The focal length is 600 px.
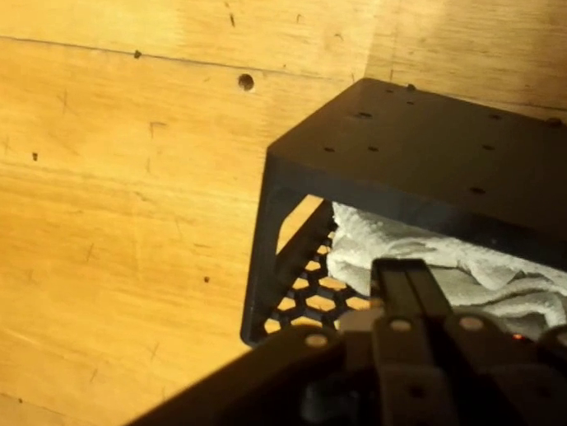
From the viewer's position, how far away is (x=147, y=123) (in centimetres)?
36.8

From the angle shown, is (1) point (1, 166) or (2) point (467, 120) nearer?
(2) point (467, 120)

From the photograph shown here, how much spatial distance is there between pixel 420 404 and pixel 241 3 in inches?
10.59

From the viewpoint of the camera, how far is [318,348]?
11.7 centimetres

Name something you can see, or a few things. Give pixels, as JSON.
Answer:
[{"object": "crumpled whitish-grey towel", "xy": [501, 275]}]

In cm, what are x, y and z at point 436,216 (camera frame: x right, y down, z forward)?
(4.6, 0.1, 18.2)

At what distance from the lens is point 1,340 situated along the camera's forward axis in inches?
19.63

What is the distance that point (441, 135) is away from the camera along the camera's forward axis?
0.786ft

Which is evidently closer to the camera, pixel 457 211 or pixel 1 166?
pixel 457 211

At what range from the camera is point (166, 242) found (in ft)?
1.305

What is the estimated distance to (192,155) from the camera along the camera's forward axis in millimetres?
365

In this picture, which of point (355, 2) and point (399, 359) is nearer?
point (399, 359)

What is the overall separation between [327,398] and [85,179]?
0.321 metres

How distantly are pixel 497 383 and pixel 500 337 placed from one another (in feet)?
0.079

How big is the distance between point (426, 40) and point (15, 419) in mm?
470

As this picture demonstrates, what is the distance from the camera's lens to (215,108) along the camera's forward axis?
0.347 m

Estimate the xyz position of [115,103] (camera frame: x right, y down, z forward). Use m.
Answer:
(-0.103, -0.067, 0.371)

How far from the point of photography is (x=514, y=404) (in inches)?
3.71
